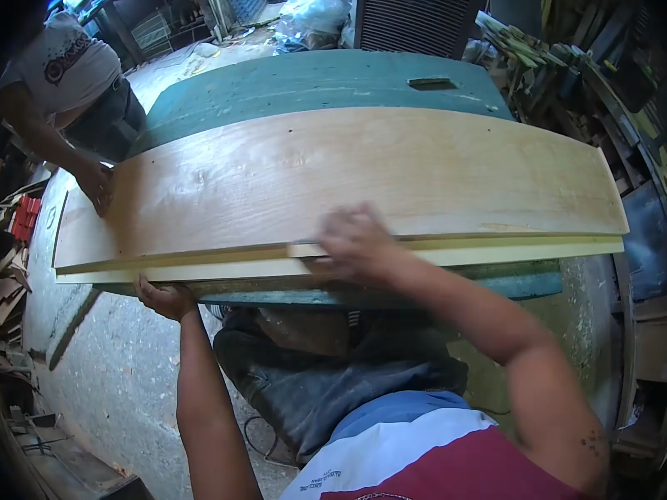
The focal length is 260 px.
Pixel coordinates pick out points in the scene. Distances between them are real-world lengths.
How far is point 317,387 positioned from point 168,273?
38.6 centimetres

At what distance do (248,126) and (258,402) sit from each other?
2.005ft

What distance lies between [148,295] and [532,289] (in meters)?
0.804

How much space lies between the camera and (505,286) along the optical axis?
41.4cm

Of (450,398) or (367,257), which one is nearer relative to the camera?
(367,257)

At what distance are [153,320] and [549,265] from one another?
1.695m

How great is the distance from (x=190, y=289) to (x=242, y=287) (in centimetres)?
12.1

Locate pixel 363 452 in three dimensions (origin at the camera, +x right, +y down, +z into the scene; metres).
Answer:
(0.032, 0.241, 0.233)

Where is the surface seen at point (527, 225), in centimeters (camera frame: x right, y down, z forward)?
(39.6, -5.6, 41.2)

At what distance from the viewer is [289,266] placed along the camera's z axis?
1.368ft

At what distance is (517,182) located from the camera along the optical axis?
432 mm

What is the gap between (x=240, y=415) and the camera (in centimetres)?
97.5

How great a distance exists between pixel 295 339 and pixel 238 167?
2.584 ft

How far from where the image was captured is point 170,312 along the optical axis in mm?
443

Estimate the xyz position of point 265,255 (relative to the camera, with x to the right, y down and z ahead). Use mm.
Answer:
(-112, 9, 413)

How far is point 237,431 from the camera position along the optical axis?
0.292 meters

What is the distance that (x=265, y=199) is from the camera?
0.445 meters

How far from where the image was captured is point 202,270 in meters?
0.433

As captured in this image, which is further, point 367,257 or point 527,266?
point 527,266

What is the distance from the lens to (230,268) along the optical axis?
1.402 ft
